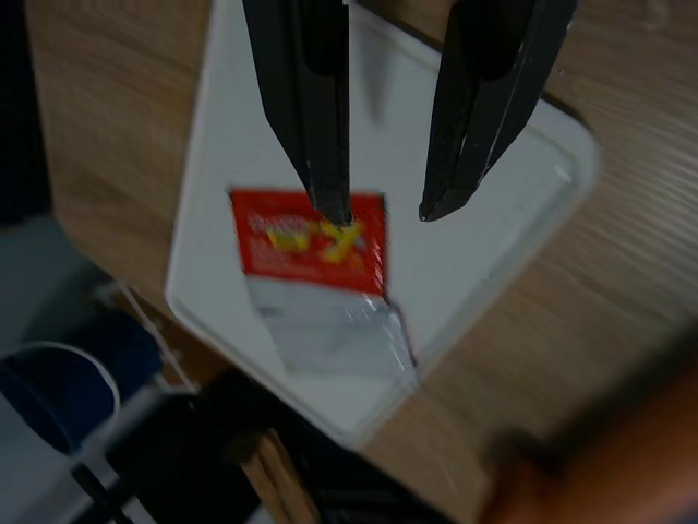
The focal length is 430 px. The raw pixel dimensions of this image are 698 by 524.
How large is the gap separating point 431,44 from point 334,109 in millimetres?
96

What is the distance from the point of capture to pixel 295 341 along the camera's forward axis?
26.3 centimetres

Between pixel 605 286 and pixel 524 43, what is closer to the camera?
pixel 524 43

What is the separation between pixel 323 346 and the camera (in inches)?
9.94

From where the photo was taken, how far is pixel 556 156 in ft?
0.460

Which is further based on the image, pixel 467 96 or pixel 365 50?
pixel 365 50

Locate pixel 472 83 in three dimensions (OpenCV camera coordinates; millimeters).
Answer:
(19, -30, 67)

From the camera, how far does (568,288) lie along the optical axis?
16.3 cm

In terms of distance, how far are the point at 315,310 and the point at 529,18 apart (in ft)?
0.624

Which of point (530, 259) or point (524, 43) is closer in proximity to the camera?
point (524, 43)

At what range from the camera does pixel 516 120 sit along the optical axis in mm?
72

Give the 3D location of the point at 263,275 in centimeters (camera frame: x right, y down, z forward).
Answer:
(-4.8, 0.3, 23.7)

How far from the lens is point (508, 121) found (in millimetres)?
72

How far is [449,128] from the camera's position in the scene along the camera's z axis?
80mm

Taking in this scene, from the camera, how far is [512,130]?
0.241 ft

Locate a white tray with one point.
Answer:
(491, 251)

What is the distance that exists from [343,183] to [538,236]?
0.327 ft

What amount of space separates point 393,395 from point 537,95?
20.9 centimetres
